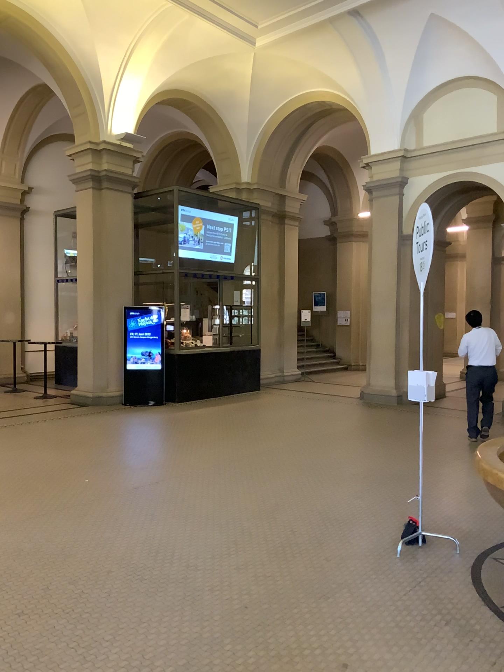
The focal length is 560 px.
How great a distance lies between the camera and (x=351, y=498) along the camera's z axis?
16.0 ft

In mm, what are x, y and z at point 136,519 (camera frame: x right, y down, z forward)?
(-910, 1519, 4438)

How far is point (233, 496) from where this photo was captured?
4.99 meters

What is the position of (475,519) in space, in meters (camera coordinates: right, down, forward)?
(1.79, 1.53, 4.46)

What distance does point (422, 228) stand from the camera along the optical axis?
13.6ft

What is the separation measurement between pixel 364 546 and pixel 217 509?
1.30 m

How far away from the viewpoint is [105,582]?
3430mm

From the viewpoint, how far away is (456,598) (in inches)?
129

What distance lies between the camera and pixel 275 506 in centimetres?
473

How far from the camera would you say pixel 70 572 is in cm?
356

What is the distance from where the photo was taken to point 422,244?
4.17 m

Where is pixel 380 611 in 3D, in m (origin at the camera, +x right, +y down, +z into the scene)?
(0.72, 1.58, 3.12)

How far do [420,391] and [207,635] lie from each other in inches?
83.2

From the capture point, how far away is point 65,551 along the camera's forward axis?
385 centimetres
